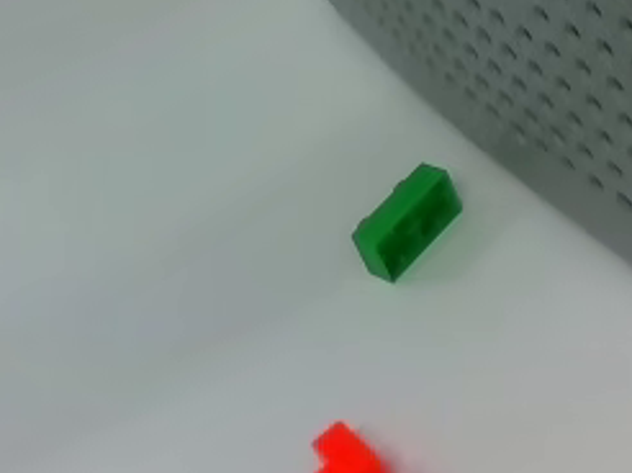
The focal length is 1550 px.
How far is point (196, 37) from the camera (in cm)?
55.6
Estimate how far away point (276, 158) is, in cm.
48.7
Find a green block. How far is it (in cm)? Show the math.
Pixel: (422, 206)
Edges: (364, 264), (448, 181)
Apparent size = sqrt((448 - 364)**2 + (264 - 181)**2) = 118 px
Real size ~ 3.3 cm
Depth = focal length * real size / apparent size = 1550 * 3.3 / 118 = 43.3 cm
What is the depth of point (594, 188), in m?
0.371
